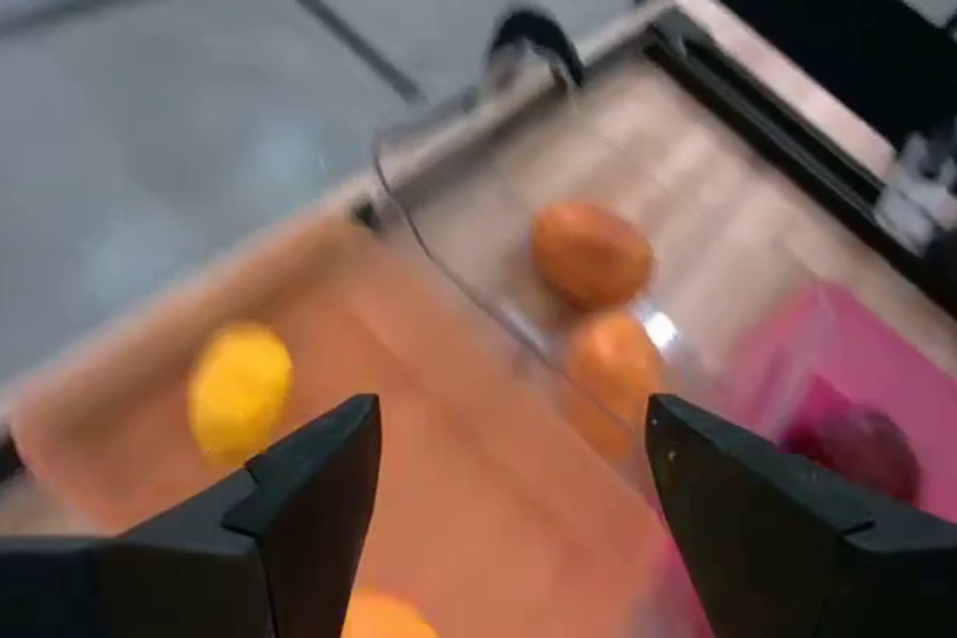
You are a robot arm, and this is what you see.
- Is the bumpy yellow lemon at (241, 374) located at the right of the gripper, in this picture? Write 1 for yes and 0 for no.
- 0
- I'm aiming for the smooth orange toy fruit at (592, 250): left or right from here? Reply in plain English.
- The smooth orange toy fruit at (592, 250) lies to the gripper's right.
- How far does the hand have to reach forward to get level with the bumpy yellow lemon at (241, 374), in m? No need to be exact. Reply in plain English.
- To be level with the bumpy yellow lemon at (241, 374), the gripper must still advance 0.16m.
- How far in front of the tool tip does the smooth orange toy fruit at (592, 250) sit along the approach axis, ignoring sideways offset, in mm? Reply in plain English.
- For the fingertips to be even with the smooth orange toy fruit at (592, 250), the arm must advance 271mm.
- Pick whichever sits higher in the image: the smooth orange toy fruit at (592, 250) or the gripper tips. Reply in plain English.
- The smooth orange toy fruit at (592, 250) is higher in the image.
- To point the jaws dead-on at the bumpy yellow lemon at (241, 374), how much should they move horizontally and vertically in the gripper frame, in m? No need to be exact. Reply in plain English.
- The alignment correction needed for the bumpy yellow lemon at (241, 374) in the gripper frame is 0.12m to the left and 0.07m down.
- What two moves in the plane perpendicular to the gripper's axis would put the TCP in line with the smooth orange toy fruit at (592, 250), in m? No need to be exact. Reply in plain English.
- The alignment correction needed for the smooth orange toy fruit at (592, 250) in the gripper's frame is 0.07m to the right and 0.03m down.
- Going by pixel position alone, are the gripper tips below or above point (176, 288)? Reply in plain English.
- In the photo, the gripper tips are below point (176, 288).
